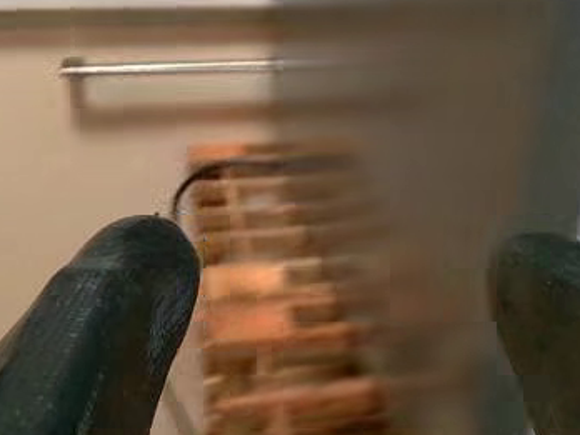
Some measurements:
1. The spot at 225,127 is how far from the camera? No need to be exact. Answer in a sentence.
The distance between the lens and the spot at 225,127 is 63 centimeters.
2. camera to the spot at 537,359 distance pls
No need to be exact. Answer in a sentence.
The distance between the lens and the spot at 537,359 is 9 centimeters.
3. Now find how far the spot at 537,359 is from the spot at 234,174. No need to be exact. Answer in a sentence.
The distance separating the spot at 234,174 and the spot at 537,359 is roughly 52 centimeters.
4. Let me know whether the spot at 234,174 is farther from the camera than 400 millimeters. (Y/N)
Y
